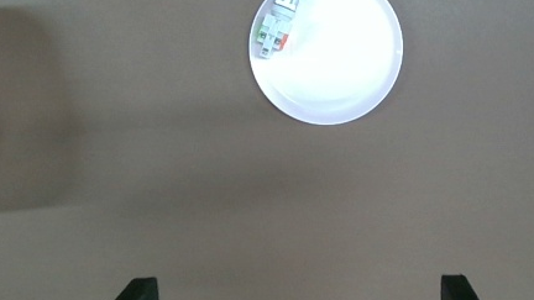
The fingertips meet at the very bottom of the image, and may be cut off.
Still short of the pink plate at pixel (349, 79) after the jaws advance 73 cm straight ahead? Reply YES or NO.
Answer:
NO.
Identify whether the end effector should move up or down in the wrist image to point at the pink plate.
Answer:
Up.
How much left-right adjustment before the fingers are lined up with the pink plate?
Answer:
3.7 cm right.
